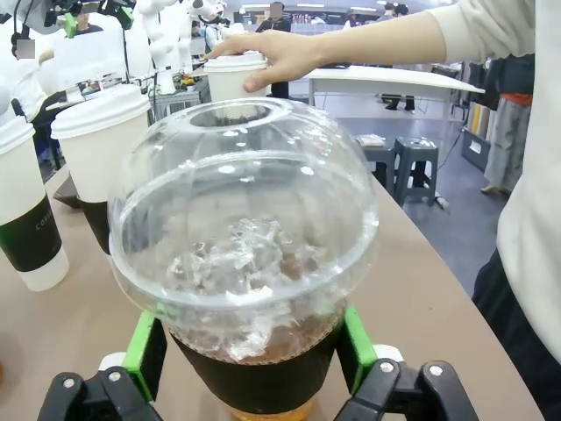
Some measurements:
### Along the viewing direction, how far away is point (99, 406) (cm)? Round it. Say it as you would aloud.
seven centimetres

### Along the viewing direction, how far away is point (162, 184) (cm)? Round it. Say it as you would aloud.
eight centimetres

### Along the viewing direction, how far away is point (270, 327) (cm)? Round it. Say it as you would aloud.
eight centimetres

